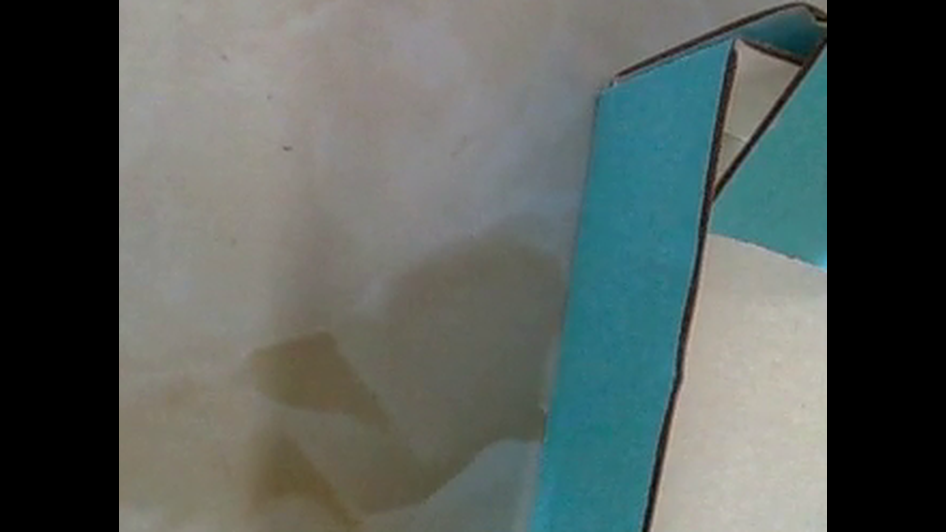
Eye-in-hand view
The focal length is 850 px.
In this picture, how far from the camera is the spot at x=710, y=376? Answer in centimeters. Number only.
11.7
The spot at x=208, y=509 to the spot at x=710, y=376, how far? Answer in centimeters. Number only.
6.9
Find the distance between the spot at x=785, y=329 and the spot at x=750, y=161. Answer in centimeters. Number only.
4.5
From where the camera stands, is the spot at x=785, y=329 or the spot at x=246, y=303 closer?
spot at x=246, y=303
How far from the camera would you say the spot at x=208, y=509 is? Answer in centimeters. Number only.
8.0
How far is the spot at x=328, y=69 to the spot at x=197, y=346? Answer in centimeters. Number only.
3.1
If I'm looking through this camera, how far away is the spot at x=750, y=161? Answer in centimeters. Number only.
9.0
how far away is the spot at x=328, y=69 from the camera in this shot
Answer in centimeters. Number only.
8.8
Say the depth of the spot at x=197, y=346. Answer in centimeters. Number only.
8.0
